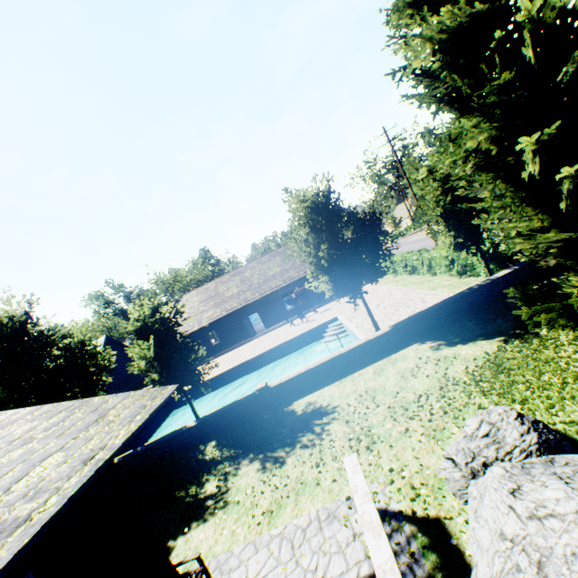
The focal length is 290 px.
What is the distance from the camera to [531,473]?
3297 mm

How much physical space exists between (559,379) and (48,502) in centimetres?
905

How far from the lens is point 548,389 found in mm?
6035

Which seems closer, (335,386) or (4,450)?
(4,450)

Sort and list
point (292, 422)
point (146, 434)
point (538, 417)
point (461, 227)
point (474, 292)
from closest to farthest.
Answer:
point (538, 417) < point (292, 422) < point (474, 292) < point (461, 227) < point (146, 434)

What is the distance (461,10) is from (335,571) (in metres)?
10.5

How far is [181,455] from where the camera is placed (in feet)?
37.5

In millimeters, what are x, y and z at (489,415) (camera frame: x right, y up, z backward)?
(3729, -2355, -5363)

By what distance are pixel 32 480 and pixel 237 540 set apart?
4427 millimetres

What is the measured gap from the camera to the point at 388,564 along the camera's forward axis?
3.38 metres

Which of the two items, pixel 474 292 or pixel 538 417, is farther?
pixel 474 292

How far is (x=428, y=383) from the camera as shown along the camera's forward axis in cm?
834

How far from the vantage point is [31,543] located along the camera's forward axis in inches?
113

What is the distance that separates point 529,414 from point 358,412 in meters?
4.06

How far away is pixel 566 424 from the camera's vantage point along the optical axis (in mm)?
5152

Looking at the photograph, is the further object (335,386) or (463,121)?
(335,386)

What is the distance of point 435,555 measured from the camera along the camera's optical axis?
4.23m

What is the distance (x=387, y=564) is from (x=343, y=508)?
101 inches

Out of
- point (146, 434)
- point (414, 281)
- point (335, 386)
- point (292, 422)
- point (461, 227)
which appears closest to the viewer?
point (292, 422)

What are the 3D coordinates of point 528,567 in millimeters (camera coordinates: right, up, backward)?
(2269, -2636, -2734)

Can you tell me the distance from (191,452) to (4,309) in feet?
34.0

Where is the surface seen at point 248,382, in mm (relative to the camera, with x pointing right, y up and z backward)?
(-3083, -7171, -22172)

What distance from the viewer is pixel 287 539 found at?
5.64m
